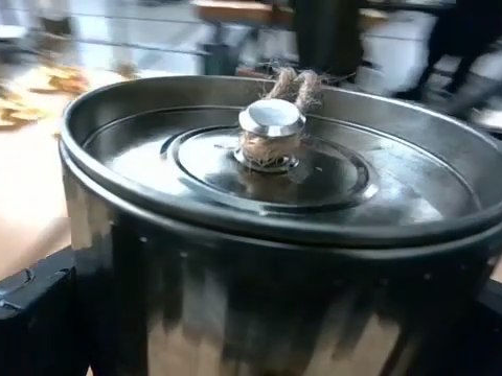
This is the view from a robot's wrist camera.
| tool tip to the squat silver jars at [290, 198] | 0.04 metres |
